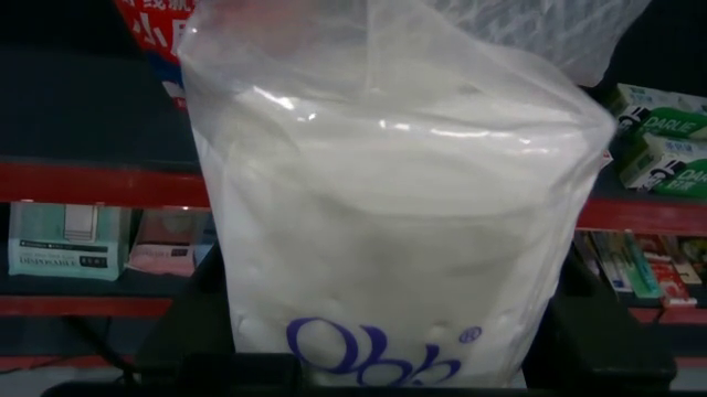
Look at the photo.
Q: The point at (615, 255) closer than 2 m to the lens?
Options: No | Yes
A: Yes
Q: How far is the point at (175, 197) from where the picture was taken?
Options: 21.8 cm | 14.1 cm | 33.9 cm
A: 33.9 cm
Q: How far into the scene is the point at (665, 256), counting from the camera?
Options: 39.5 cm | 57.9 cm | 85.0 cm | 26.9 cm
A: 85.0 cm
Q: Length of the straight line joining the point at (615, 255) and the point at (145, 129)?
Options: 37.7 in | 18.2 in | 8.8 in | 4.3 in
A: 37.7 in
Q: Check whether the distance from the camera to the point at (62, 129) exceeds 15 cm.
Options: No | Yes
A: Yes
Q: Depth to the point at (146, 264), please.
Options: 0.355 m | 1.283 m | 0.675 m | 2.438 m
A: 0.675 m
